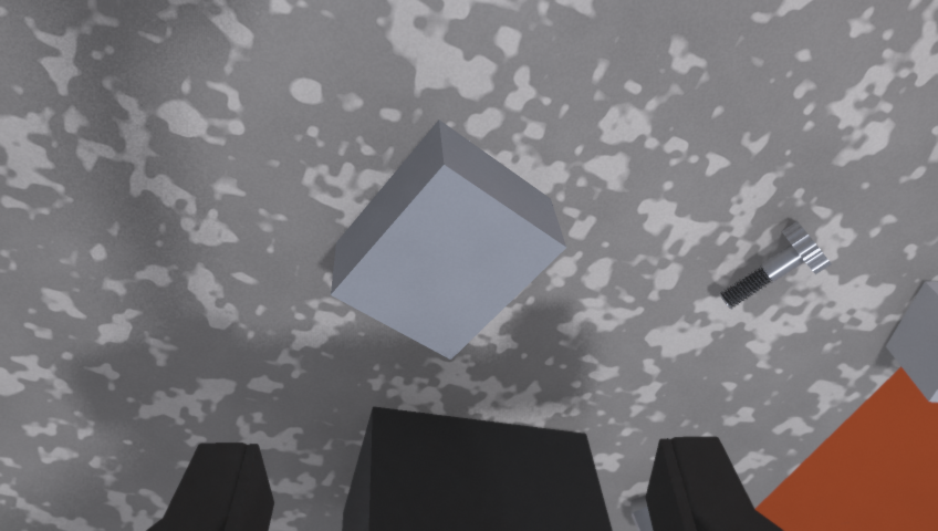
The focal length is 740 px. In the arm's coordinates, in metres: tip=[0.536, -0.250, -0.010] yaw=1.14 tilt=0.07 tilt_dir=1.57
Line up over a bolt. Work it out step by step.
Bolt: at (779, 266)
Spot straight below the gripper: (446, 315)
Error right in the image ~ 0.090 m
Error up in the image ~ 0.001 m
Image right, in the arm's axes = (cos(yaw), sin(yaw)) = (cos(1.14), sin(1.14)) = (0.418, 0.909)
Image up, in the arm's axes = (-sin(yaw), cos(yaw)) = (-0.909, 0.418)
Move = error right * image right + error up * image up = 0.090 * (0.418, 0.909) + 0.001 * (-0.909, 0.418) = (0.037, 0.082) m
Goal = tip + move = (0.536, -0.250) + (0.037, 0.082) = (0.573, -0.168) m
Length of the move = sqrt(0.037**2 + 0.082**2) = 0.090 m
Already lined up (within 0.02 m)? 0.090 >= 0.02, so no
